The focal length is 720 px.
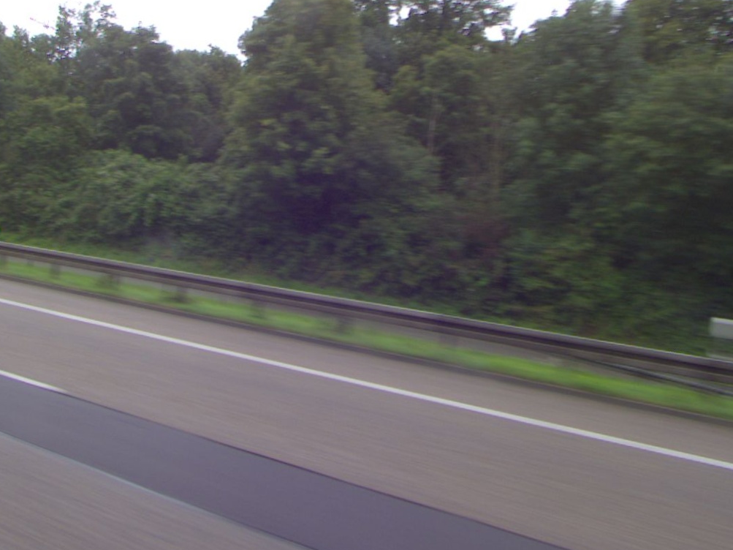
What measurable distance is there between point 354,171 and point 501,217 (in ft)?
21.0

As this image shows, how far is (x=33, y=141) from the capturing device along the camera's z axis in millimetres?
38859

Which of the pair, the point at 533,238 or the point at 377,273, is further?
the point at 377,273

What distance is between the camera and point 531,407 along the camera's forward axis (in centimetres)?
951

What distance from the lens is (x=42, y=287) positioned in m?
15.8

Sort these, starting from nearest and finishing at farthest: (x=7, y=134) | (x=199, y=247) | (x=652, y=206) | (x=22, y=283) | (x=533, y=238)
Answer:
(x=22, y=283) → (x=652, y=206) → (x=533, y=238) → (x=199, y=247) → (x=7, y=134)

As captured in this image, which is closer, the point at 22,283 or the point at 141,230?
the point at 22,283

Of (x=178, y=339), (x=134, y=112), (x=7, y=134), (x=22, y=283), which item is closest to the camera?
(x=178, y=339)

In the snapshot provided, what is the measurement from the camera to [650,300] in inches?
1122

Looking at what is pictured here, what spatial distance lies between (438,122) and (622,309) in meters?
19.2

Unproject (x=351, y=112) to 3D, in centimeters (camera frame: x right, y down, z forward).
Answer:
(-67, -690, 3185)

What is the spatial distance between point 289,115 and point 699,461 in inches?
990

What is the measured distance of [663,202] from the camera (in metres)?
28.1

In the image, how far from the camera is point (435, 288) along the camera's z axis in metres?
30.8

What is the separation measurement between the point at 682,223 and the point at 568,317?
5.31 m

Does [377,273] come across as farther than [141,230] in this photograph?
No

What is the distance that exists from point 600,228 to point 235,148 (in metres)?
15.6

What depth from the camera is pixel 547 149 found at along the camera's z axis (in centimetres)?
3153

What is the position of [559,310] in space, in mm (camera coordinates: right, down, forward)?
(7512, 1335, 29606)

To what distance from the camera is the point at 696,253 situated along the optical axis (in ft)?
92.3

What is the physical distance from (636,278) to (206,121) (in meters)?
36.6

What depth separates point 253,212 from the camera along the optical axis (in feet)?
109

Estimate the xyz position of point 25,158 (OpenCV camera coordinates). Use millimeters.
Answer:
(-19210, -6343, 38720)
